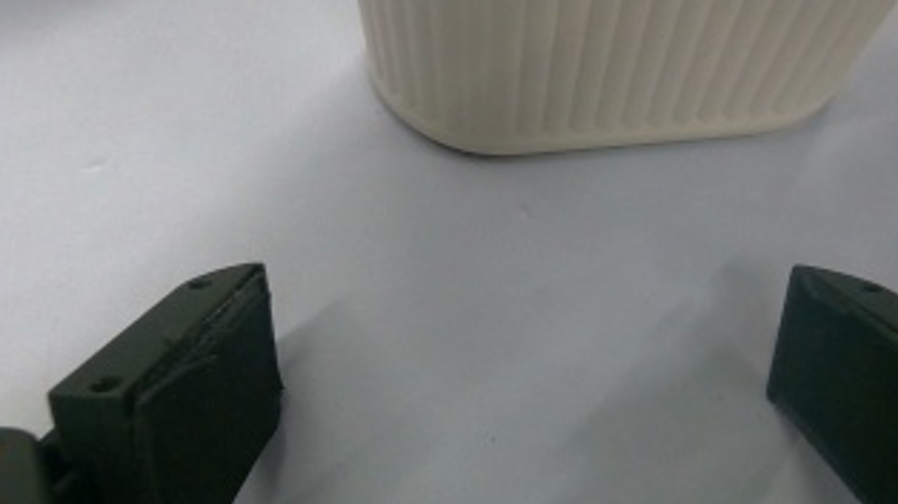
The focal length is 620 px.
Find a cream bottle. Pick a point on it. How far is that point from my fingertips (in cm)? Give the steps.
Where the fingertips would meet: at (541, 320), depth: about 11.2 cm
Cream bottle: at (624, 52), depth: about 10.3 cm
Ahead = object depth - fingertip depth = 10.3 - 11.2 = -0.9 cm
Right of the fingertips: about 1.3 cm
Down from the fingertips: about -4.5 cm
Straight-line distance = sqrt(ahead^2 + right^2 + down^2) = sqrt((-0.9)^2 + 1.3^2 + (-4.5)^2) = 4.8 cm
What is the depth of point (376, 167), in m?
0.120
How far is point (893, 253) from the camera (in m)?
0.114
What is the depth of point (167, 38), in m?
0.133
